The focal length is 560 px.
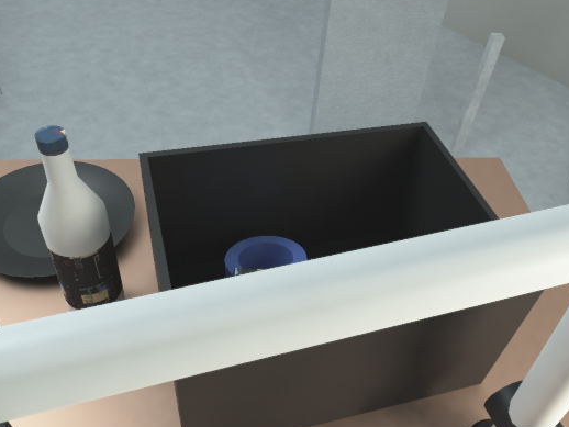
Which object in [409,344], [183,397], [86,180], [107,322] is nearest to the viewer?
[107,322]

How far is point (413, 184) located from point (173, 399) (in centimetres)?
45.6

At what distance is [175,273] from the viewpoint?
2.760 ft

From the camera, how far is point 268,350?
0.294 metres

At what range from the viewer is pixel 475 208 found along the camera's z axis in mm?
691

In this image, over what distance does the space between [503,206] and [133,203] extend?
0.652m

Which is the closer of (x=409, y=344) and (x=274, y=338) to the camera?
(x=274, y=338)

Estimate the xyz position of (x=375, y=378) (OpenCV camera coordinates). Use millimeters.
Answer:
(105, 191, 641)

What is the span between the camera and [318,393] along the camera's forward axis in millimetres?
627

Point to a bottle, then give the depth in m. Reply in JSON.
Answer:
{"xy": [76, 228], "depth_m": 0.637}

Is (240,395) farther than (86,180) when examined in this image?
No

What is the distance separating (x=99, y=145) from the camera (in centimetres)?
239.8

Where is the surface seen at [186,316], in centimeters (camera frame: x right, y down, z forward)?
(-5.0, 5.2, 28.3)

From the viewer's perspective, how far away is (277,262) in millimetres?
810

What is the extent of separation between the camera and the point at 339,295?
29.5 centimetres

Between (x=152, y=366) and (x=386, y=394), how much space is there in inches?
18.63

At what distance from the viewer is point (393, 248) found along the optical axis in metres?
0.315

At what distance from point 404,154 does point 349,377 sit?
0.349 metres
